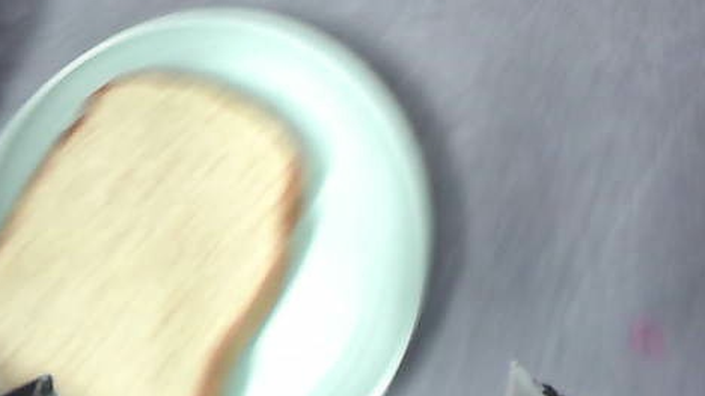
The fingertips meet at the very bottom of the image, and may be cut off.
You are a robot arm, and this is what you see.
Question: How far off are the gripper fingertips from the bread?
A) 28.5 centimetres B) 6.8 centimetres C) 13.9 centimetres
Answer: C

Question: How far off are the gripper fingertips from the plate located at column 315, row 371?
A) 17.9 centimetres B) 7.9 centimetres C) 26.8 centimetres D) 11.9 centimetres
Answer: D

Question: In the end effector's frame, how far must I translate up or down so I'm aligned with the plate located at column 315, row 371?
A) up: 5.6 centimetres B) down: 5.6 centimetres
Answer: B

